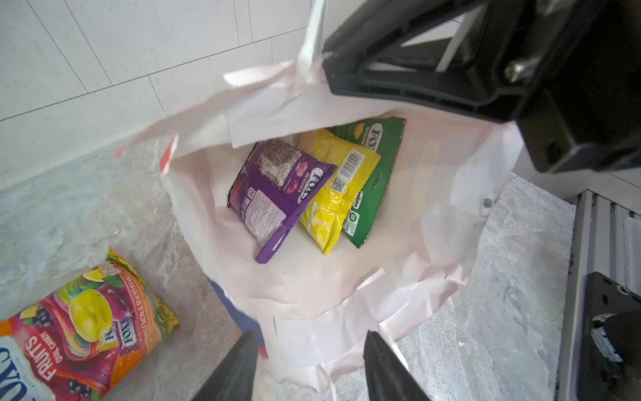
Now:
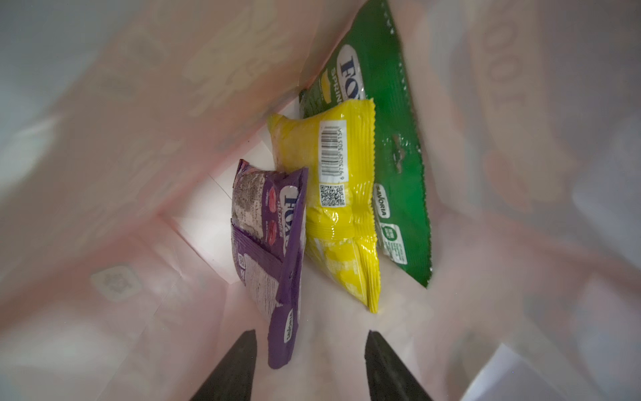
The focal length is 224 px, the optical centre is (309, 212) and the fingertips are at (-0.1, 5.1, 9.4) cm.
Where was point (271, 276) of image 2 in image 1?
[281, 210]
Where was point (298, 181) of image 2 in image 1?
[327, 169]
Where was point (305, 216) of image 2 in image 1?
[321, 188]
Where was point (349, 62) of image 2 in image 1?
[377, 131]
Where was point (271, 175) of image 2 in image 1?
[306, 155]
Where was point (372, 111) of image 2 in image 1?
[377, 160]
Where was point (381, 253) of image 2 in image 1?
[342, 226]
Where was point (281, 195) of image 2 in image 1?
[312, 171]
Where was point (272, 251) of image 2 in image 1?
[287, 196]
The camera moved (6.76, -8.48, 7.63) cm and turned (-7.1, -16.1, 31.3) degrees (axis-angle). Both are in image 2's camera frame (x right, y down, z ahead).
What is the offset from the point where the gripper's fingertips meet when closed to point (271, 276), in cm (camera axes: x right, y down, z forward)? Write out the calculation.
Same point in image 1: (281, 210)
Lens distortion: small
With the camera's turn undone = (281, 210) rotated by (7.1, 16.1, -31.3) degrees = (337, 181)
Disparity in y = 181 − 276 = -95 px
Pixels from centre = 181 − 212 = -31 px
Depth = (focal length × move down − pixels from centre × move ahead) ÷ disparity = (224 × (-8.48) − (-31) × 7.63) ÷ (-95) = (-1899.52 − (-236.53)) ÷ (-95) = -1662.99 ÷ (-95) = 17.5 cm
Right of the camera ≈ -3.0 cm
Down from the camera ≈ 4.6 cm
From the fingertips = (right, down, depth) − fingertips = (-3.0, 4.6, 17.5) − (-0.1, 5.1, 9.4) = (-2.9, -0.5, 8.1) cm
Between the fingers? no
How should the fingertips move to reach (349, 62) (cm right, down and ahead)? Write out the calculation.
Same point in image 1: (377, 131)
Lens distortion: small, but non-square pixels can throw off triangulation
Depth by eye ≈ 14.9 cm
Right of the camera ≈ 2.6 cm
Down from the camera ≈ -9.4 cm
From the fingertips = (right, down, depth) − fingertips = (2.6, -9.4, 14.9) − (-0.1, 5.1, 9.4) = (2.7, -14.5, 5.5) cm
Between the fingers? no
